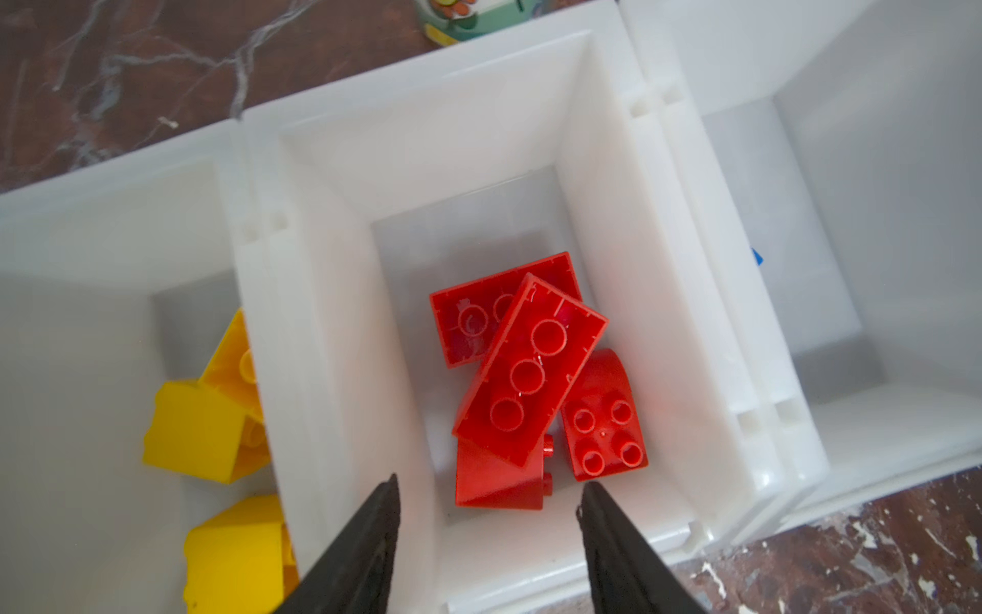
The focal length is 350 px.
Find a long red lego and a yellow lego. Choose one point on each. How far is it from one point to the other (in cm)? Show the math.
Long red lego: at (550, 331), depth ≈ 13.1 cm
Yellow lego: at (243, 576), depth ≈ 13.6 cm
Difference across the image ≈ 15.1 cm
Depth difference = 13.6 - 13.1 = 0.5 cm
Distance = sqrt(difference across the image^2 + depth difference^2) = sqrt(15.1^2 + 0.5^2) = 15.1 cm
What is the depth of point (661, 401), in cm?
12.8
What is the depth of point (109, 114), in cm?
19.5
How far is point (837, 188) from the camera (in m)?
0.174
